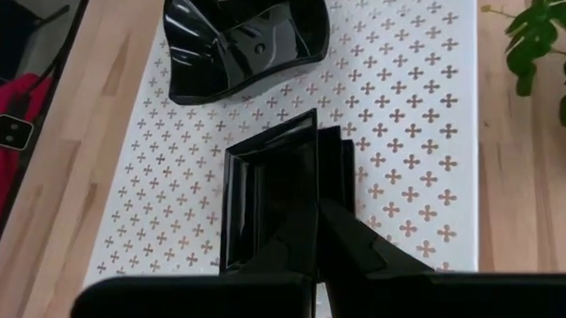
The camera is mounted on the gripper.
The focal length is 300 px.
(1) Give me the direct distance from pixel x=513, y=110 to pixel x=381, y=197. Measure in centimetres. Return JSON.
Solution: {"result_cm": 19.9}
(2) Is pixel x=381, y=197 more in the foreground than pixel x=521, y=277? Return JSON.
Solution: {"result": false}
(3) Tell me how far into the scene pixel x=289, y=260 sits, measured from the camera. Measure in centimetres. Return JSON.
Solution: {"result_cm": 6.2}
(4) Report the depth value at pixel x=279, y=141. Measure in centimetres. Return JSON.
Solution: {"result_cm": 14.3}
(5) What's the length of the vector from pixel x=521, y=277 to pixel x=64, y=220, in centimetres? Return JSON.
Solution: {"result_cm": 48.7}
